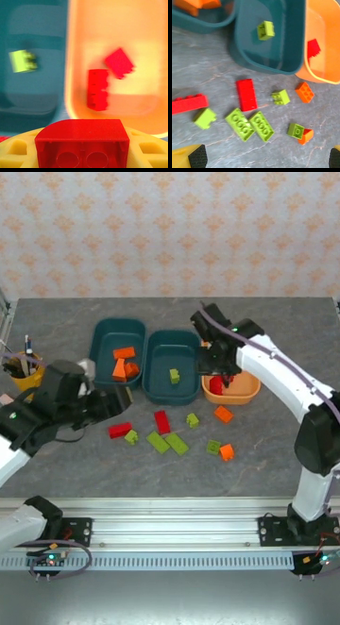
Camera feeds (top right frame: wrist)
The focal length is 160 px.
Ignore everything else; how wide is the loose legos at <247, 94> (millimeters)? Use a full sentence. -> From the image, the width of the loose legos at <247, 94> is estimated at 34 mm.
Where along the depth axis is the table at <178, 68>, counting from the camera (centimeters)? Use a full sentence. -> The depth of the table at <178, 68> is 27 cm.
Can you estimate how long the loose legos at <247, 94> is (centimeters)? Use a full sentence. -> The overall length of the loose legos at <247, 94> works out to 6 cm.
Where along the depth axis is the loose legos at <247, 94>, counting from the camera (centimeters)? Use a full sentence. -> The range from the camera to the loose legos at <247, 94> is 32 cm.
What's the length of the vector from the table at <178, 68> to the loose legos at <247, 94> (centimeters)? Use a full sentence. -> As the crow flies, the table at <178, 68> to the loose legos at <247, 94> is 13 cm.
